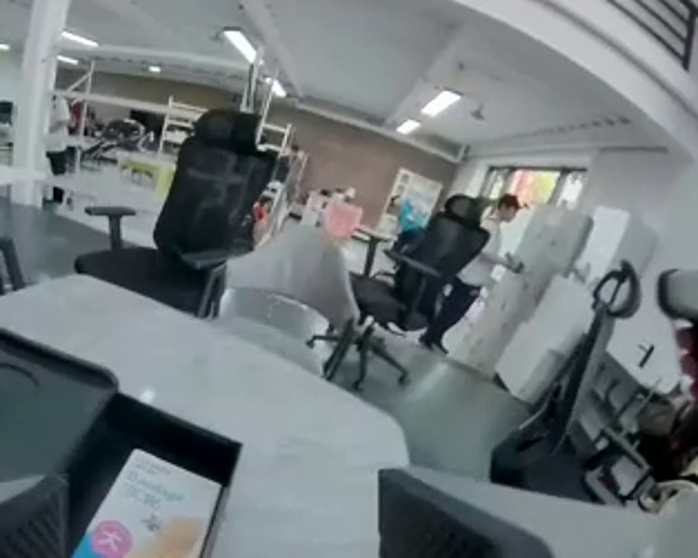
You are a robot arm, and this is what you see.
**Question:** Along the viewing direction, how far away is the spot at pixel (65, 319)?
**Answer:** I'd say 361 mm.

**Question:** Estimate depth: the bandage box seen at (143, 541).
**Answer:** That's 173 mm.

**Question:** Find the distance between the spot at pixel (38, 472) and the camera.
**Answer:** Close to 137 mm.

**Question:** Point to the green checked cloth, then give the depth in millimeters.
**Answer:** I can't find the green checked cloth in this picture.

